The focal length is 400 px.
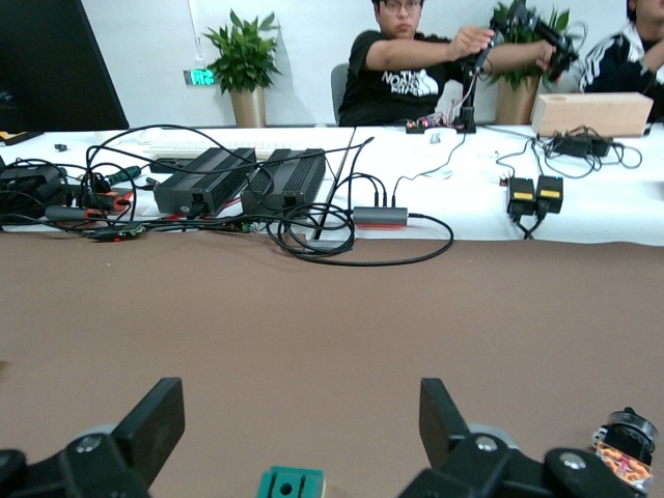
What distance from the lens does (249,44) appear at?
329.2cm

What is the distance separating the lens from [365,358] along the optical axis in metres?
0.448

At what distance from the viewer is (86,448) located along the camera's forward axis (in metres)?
0.104

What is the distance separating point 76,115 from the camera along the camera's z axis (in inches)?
30.77

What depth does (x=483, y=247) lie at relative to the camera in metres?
0.622

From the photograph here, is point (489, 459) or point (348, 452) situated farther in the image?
point (348, 452)

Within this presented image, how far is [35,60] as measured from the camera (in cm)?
72.4

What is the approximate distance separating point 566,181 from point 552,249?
30.9 centimetres

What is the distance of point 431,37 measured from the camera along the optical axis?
4.858 feet

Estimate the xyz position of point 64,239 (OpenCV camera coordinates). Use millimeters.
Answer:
(-491, -26, 724)

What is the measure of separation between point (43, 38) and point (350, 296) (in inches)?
27.72

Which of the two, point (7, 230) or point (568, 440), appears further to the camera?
point (7, 230)

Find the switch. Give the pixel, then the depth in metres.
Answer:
(292, 483), 0.288 metres

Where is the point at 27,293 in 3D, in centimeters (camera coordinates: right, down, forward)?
(-45.5, 5.8, 58.9)

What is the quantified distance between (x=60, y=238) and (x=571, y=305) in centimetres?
83.4

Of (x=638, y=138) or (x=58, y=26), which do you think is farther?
(x=638, y=138)

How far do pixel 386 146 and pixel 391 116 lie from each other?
598 millimetres

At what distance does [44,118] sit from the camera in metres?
0.791
